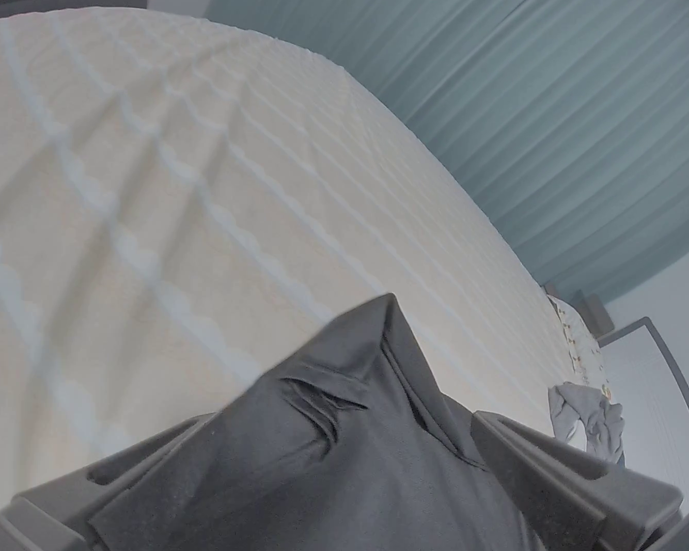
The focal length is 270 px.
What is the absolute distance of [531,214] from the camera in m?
1.290

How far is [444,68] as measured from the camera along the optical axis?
1.111 m

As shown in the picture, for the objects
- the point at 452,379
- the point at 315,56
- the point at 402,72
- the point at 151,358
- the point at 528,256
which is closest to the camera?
the point at 151,358

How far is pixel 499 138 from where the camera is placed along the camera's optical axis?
3.873ft

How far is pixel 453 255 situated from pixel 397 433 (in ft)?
1.241

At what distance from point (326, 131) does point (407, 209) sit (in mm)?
193

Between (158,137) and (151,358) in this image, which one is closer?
(151,358)

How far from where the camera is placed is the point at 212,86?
0.281m

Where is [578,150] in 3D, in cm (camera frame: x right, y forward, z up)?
(119.3, 102.7, 65.7)

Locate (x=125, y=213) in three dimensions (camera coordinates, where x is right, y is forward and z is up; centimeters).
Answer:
(-14.0, 14.1, 4.1)

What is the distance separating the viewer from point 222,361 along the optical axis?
0.459 feet

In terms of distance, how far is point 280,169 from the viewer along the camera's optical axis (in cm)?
27.5

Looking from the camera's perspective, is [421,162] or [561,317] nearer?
[421,162]

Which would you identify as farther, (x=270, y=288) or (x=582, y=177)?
(x=582, y=177)

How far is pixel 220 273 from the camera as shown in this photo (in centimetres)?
16.8

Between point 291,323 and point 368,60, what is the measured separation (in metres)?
1.592

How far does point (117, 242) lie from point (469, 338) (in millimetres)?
394

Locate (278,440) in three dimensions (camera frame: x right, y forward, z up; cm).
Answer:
(-3.7, 12.9, -9.0)

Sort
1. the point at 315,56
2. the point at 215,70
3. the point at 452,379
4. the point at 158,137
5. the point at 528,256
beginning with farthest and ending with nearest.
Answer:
the point at 528,256
the point at 315,56
the point at 215,70
the point at 452,379
the point at 158,137

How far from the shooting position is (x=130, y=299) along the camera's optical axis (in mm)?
122

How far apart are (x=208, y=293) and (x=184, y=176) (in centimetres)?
10.4

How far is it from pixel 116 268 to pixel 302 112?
39.4 cm

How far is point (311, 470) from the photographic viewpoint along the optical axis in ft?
0.417
